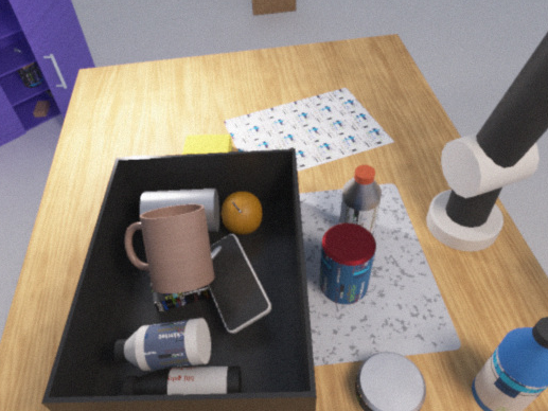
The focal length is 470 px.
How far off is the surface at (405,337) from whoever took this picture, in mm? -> 665
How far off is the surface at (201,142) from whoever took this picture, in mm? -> 917
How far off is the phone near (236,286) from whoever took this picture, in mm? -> 671
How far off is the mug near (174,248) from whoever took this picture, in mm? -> 600
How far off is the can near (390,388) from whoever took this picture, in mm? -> 584
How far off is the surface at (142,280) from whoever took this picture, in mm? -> 740
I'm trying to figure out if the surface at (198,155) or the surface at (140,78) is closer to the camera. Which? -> surface at (198,155)
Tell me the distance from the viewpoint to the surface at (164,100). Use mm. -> 1078
